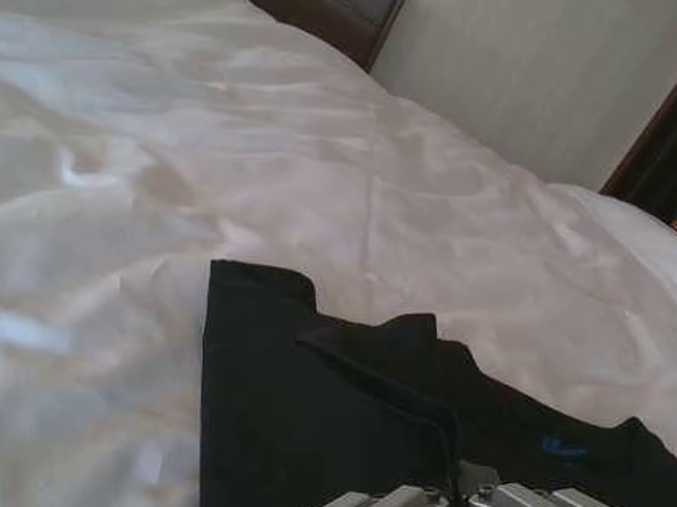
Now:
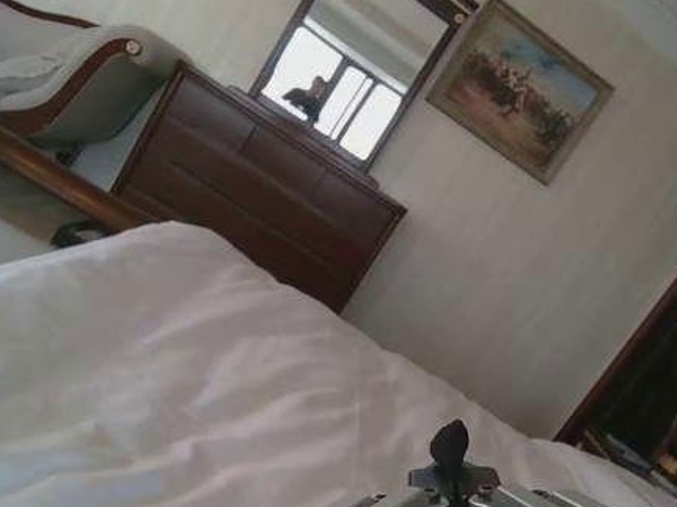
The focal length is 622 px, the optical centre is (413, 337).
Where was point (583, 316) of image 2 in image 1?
[602, 99]
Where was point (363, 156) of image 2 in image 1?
out of view
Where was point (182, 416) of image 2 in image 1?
[215, 69]
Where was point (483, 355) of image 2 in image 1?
[499, 148]
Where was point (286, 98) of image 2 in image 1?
out of view
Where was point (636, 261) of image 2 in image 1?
[659, 33]
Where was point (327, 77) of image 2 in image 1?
out of view
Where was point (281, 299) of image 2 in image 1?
[292, 30]
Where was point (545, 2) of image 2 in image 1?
out of view
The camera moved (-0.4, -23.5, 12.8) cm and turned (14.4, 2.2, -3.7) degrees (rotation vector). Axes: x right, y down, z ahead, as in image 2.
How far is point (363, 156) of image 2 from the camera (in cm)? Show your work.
In image 1: out of view, so can't triangulate
Depth by eye ≈ 314.6 cm
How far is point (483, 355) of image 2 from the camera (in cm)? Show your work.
In image 1: (499, 148)
Lens distortion: small
Corrected for the turn = (499, 148) rotated by (-14.4, -2.2, 3.7) degrees = (478, 315)
Shift in y = 315 - 355 = -40 px
Pixels from centre = 315 - 337 = -22 px
Depth = (focal length * move down - pixels from centre * move ahead) / shift = (622 * (-23.5) - (-22) * 12.8) / (-40) = (-14617 - (-281.6)) / (-40) = -14335.4 / (-40) = 358.4 cm
